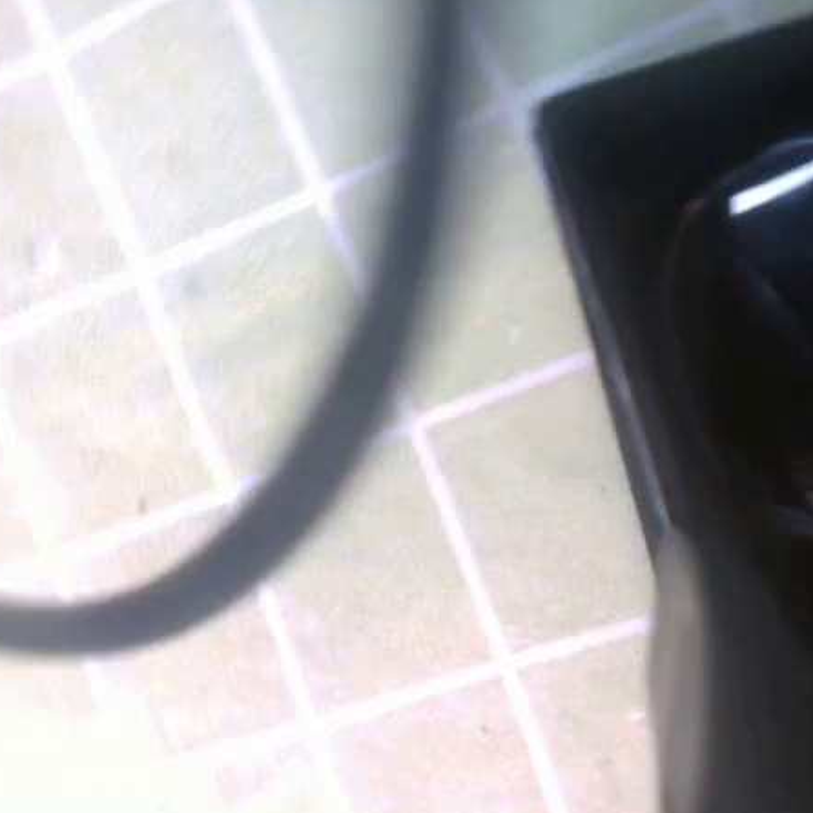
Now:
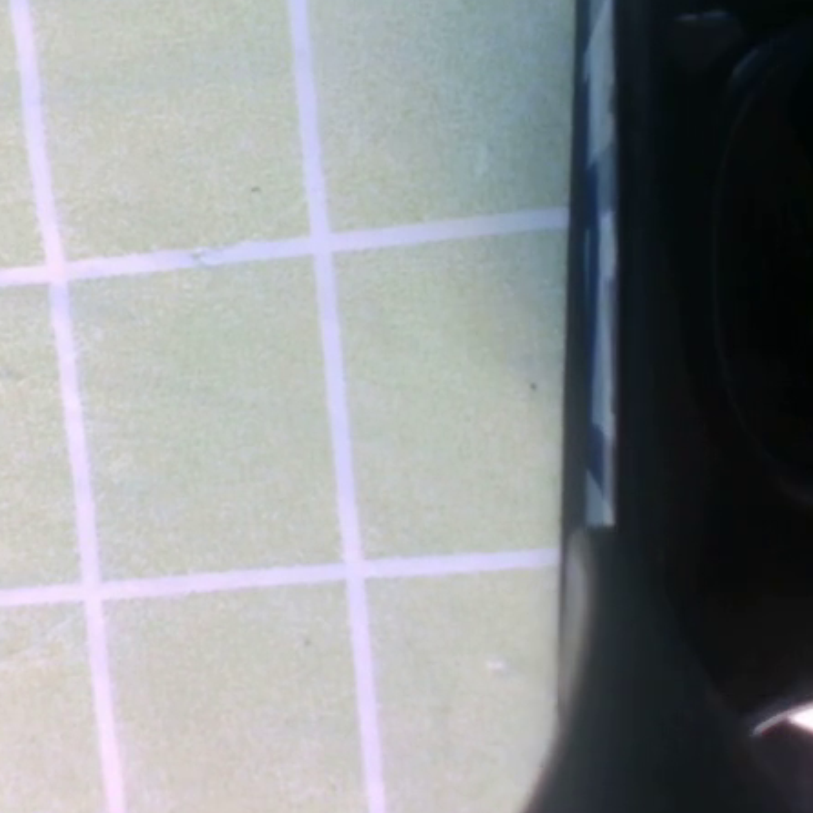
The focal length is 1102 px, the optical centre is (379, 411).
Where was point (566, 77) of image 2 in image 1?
[560, 257]
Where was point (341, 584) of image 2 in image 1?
[497, 677]
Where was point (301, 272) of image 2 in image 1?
[405, 448]
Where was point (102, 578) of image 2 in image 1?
[317, 715]
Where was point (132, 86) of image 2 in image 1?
[250, 349]
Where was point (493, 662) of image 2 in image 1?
[632, 711]
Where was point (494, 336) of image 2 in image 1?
[561, 459]
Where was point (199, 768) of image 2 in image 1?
out of view
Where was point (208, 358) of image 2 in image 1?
[353, 529]
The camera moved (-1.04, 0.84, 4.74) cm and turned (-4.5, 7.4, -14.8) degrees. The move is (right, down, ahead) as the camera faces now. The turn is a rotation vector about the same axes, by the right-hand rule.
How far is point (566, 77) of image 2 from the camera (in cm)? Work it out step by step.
In image 1: (560, 257)
Lens distortion: small
Without the rotation = (560, 257) rotated by (4.5, -7.4, 14.8) degrees = (463, 205)
Parallax in y = 205 - 77 = 128 px
Pixels from centre = 205 - 411 = -206 px
Depth = (focal length × move down - pixels from centre × move ahead) / parallax = (1102 × 0.84 - (-206) × 4.74) / 128 = (925.68 - (-976.44)) / 128 = 1902.12 / 128 = 14.9 cm
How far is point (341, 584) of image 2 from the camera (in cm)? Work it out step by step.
In image 1: (497, 677)
Lens distortion: small
Without the rotation = (497, 677) rotated by (4.5, -7.4, 14.8) degrees = (295, 590)
Parallax in x = 295 - 341 = -46 px
Pixels from centre = 295 - 379 = -84 px
Depth = (focal length × move right - pixels from centre × move ahead) / parallax = (1102 × (-1.04) - (-84) × 4.74) / (-46) = (-1146.08 - (-398.16)) / (-46) = -747.92 / (-46) = 16.3 cm
